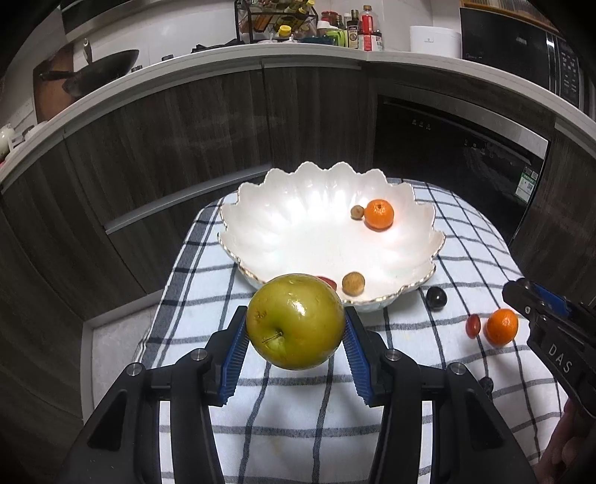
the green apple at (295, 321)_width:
0.044 metres
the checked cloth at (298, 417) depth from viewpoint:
0.165 metres
